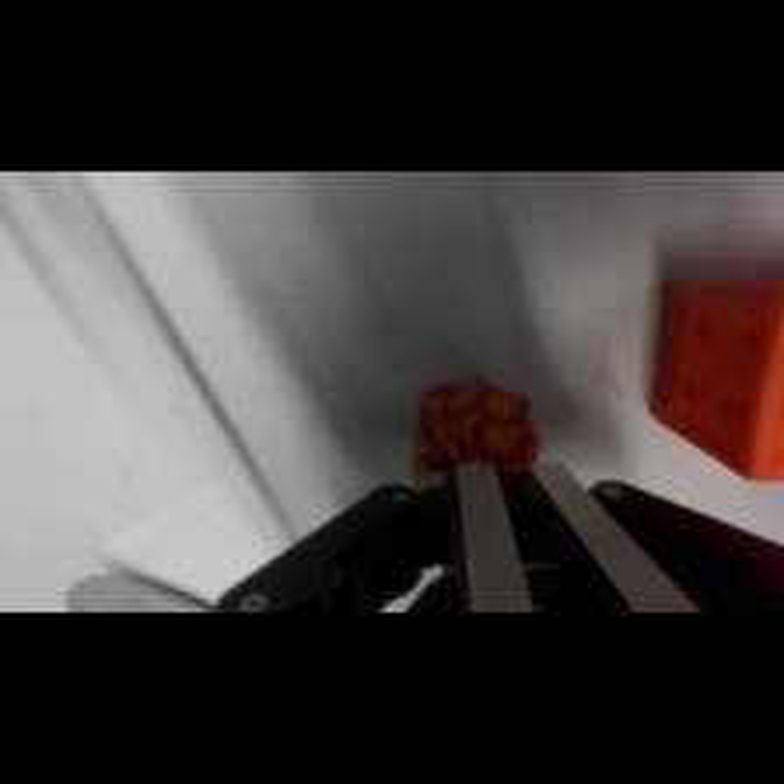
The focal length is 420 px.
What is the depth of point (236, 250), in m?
0.155
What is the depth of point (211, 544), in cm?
19.3
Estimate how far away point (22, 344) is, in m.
0.169
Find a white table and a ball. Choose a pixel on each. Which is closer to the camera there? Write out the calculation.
White table: pixel (264, 351), depth ≈ 16.6 cm
Ball: pixel (474, 425), depth ≈ 13.7 cm
Depths: 13.7 < 16.6
Closer to the camera: ball
